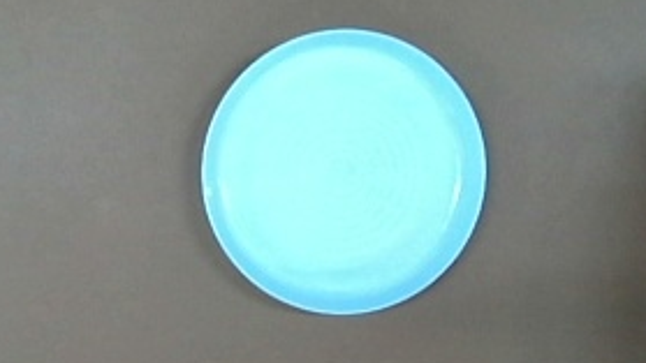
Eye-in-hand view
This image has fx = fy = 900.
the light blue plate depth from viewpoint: 600 mm
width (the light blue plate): 186 mm
